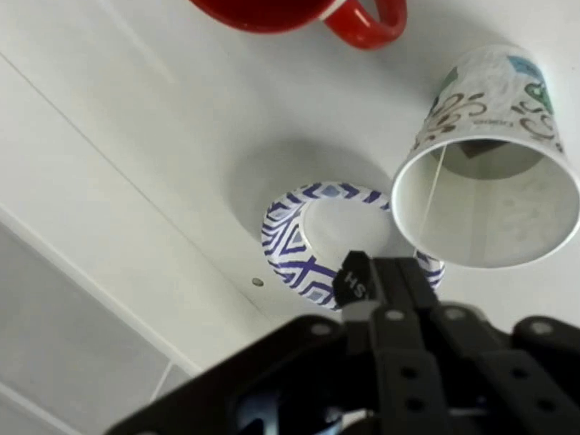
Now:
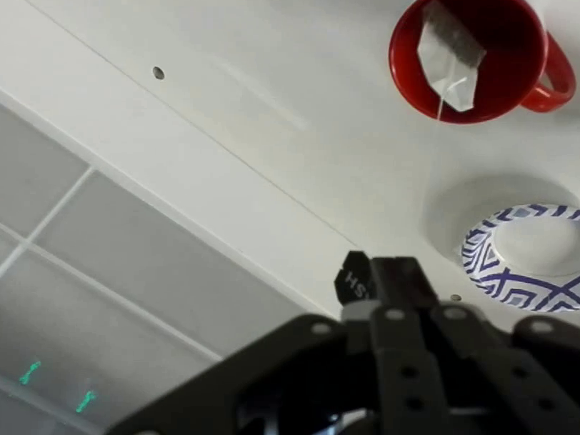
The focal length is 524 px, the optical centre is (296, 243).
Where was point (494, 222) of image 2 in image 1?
[299, 197]
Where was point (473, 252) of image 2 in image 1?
[274, 230]
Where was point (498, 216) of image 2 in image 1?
[304, 191]
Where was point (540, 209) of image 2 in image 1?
[351, 191]
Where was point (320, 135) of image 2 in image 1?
[104, 39]
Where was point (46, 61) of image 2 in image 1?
out of view
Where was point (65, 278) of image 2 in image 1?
out of view
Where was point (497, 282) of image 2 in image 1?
[299, 271]
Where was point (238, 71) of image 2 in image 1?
out of view
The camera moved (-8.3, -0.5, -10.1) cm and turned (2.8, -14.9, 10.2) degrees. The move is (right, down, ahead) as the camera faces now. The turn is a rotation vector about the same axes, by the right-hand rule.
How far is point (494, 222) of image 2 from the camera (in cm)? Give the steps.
Match in image 1: (299, 197)
Lens distortion: small
Corrected for the turn = (299, 197) rotated by (-2.8, 14.9, -10.2) degrees = (431, 209)
Disparity in x = 431 − 494 = -63 px
Pixels from centre = 431 − 296 = 135 px
Depth = (focal length × move right − pixels from centre × move ahead) / disparity = (524 × (-8.3) − 135 × (-10.1)) / (-63) = (-4349.2 − (-1363.5)) / (-63) = -2985.7 / (-63) = 47.4 cm
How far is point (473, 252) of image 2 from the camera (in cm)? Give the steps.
Match in image 1: (274, 230)
Lens distortion: small
Corrected for the turn = (274, 230) rotated by (-2.8, 14.9, -10.2) degrees = (412, 247)
Disparity in x = 412 − 473 = -61 px
Pixels from centre = 412 − 296 = 116 px
Depth = (focal length × move right − pixels from centre × move ahead) / disparity = (524 × (-8.3) − 116 × (-10.1)) / (-61) = (-4349.2 − (-1171.6)) / (-61) = -3177.6 / (-61) = 52.1 cm
